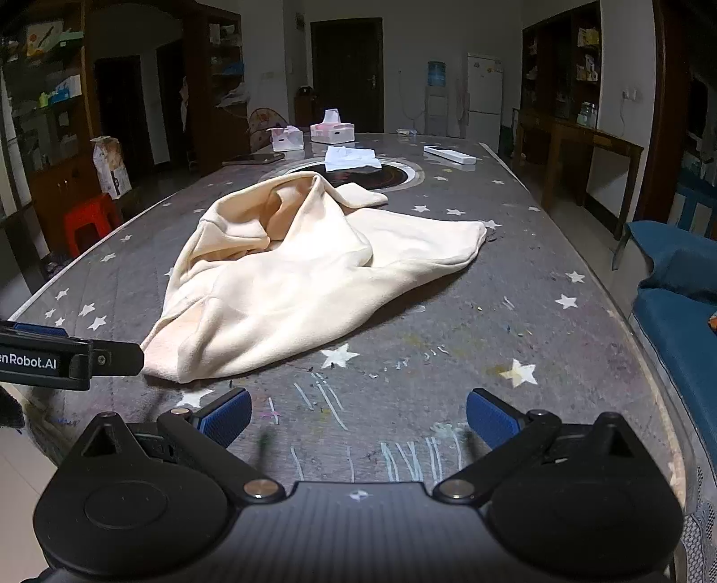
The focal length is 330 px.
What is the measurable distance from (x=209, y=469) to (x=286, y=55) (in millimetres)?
4696

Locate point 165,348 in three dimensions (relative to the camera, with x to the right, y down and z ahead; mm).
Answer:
(-131, 26, 198)

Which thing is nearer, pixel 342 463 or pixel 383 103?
pixel 342 463

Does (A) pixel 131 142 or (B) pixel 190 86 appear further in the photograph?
(A) pixel 131 142

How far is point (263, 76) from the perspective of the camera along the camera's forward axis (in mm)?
3378

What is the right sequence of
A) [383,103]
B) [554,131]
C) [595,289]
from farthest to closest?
[383,103] > [554,131] > [595,289]

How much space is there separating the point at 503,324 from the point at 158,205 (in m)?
0.615

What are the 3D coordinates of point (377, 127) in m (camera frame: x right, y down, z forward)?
(0.279, -2.705, 4.404)

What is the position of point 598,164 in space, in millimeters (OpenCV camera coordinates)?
(2087, -1268, 2135)

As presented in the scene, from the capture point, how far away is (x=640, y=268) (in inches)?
32.12

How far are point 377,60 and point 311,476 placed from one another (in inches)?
204.70

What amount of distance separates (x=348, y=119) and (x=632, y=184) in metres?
3.936

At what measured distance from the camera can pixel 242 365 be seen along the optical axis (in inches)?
7.94

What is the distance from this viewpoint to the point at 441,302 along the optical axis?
26.3 centimetres

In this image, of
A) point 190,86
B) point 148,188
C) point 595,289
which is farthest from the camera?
point 148,188

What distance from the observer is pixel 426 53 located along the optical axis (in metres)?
3.614

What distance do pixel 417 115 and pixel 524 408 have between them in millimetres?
5024

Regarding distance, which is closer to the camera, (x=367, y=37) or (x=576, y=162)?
(x=576, y=162)

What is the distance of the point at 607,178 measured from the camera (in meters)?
2.014

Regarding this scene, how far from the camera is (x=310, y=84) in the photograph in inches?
159.76

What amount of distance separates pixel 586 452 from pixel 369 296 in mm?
180

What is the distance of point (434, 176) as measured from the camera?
0.577 metres

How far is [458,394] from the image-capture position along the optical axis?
189mm
